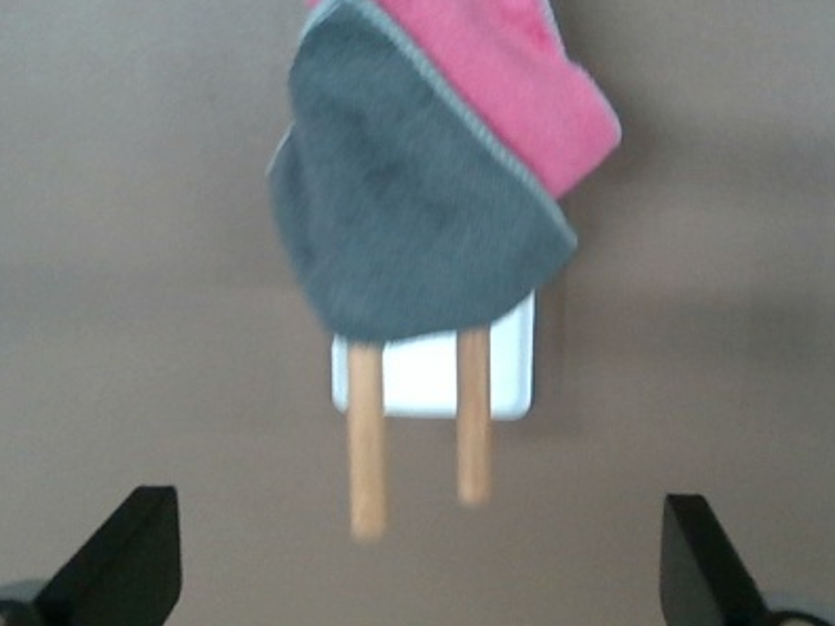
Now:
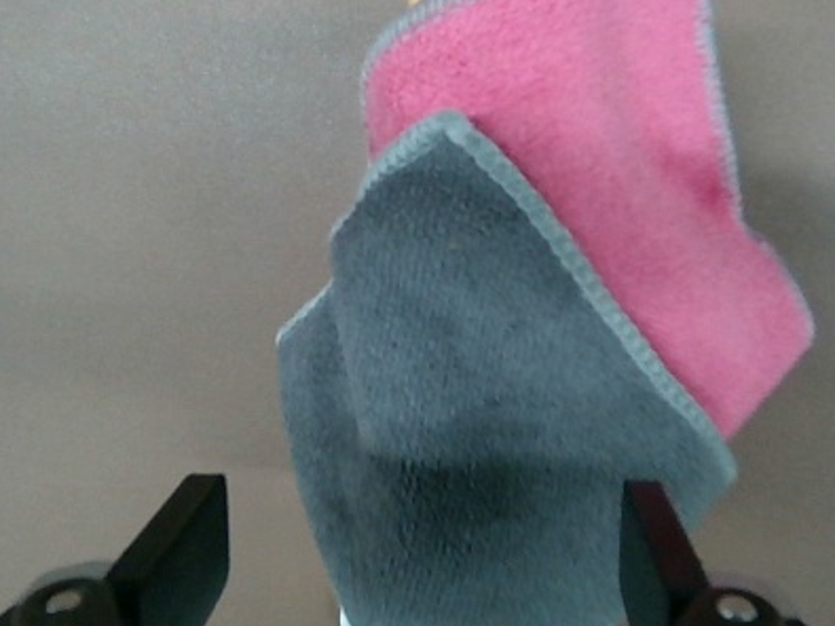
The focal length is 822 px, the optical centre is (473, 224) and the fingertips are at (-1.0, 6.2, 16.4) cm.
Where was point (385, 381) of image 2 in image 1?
[322, 156]
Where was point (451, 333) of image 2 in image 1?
[360, 122]
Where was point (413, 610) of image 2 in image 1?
[352, 294]
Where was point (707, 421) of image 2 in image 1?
[531, 177]
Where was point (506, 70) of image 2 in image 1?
out of view
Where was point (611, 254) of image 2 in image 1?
[456, 69]
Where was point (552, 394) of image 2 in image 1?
[427, 158]
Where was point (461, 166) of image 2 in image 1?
[355, 16]
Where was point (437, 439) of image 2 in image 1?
[357, 189]
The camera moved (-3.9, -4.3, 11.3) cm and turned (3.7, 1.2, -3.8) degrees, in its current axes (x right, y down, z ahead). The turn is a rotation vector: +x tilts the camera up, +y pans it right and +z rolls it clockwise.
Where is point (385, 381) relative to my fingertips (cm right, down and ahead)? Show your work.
Match in image 1: (322, 156)
Lens distortion: small
With the camera's turn undone = (322, 156) rotated by (-3.7, -1.2, 3.8) degrees = (308, 199)
Parallax in y = 199 - 381 = -182 px
Pixels from centre = 199 - 224 = -25 px
Depth = (focal length · move down - pixels from centre · move ahead) / parallax = (822 · (-4.3) - (-25) · 11.3) / (-182) = (-3534.6 - (-282.5)) / (-182) = -3252.1 / (-182) = 17.9 cm
Right of the camera = (x - centre x) · depth / focal length = (385 - 473) · 17.9 / 822 = -1.9 cm
Down from the camera = (y - centre y) · depth / focal length = (381 - 224) · 17.9 / 822 = 3.4 cm
Offset = (right, down, depth) - fingertips = (-1.9, 3.4, 17.9) - (-1.0, 6.2, 16.4) = (-0.9, -2.8, 1.5) cm
Would closing now pinch that exact spot? no
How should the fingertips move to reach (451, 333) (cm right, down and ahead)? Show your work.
Match in image 1: (360, 122)
Lens distortion: small
With the camera's turn undone = (360, 122) rotated by (-3.7, -1.2, 3.8) degrees = (348, 167)
Parallax in y = 167 - 333 = -166 px
Pixels from centre = 167 - 224 = -57 px
Depth = (focal length · move down - pixels from centre · move ahead) / parallax = (822 · (-4.3) - (-57) · 11.3) / (-166) = (-3534.6 - (-644.1)) / (-166) = -2890.5 / (-166) = 17.4 cm
Right of the camera = (x - centre x) · depth / focal length = (451 - 473) · 17.4 / 822 = -0.5 cm
Down from the camera = (y - centre y) · depth / focal length = (333 - 224) · 17.4 / 822 = 2.3 cm
Offset = (right, down, depth) - fingertips = (-0.5, 2.3, 17.4) - (-1.0, 6.2, 16.4) = (0.5, -3.9, 1.0) cm
Would closing now pinch that exact spot? no
